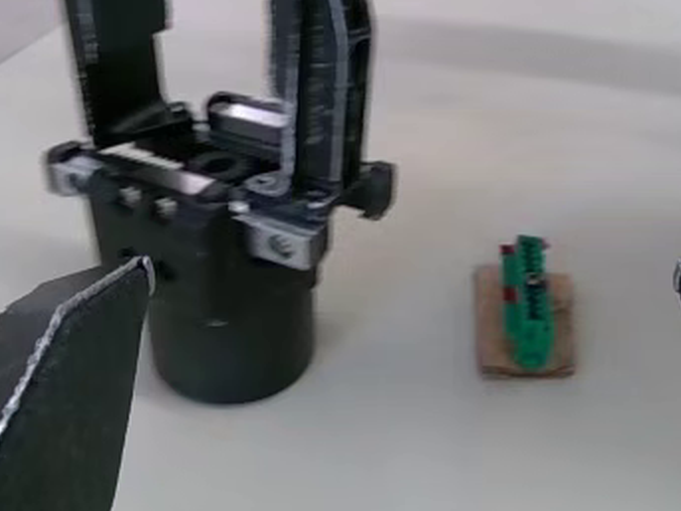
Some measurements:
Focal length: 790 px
Which has the lower depth value, point x=122, y=156 or point x=493, y=277? point x=122, y=156
Give me the depth of point x=177, y=273. (Unit: cm) No need to be exact. Just the number. 18
Depth of point x=221, y=173 from the viewer, in cm? No need to be exact. Just the number. 19
Depth of point x=124, y=146 from the viewer, in cm? No need to be exact. Just the number. 20
